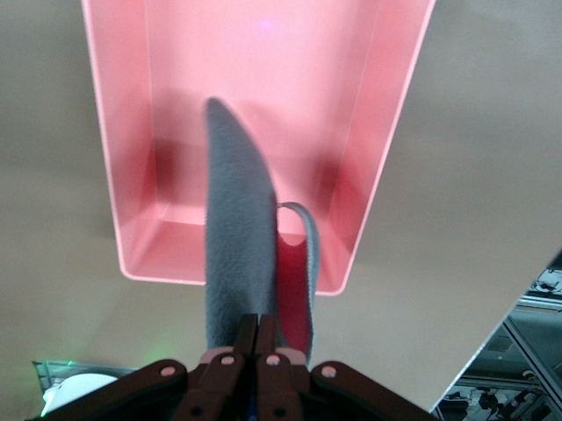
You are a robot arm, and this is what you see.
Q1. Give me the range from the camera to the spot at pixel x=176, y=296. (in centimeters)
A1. 51.4 centimeters

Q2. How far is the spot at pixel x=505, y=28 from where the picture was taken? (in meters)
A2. 0.338 meters

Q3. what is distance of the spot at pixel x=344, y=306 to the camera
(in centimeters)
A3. 53.6 centimeters

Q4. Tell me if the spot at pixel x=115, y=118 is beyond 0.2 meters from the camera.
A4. Yes

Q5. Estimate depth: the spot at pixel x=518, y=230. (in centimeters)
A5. 47.2 centimeters

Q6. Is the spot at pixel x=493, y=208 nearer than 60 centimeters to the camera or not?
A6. Yes

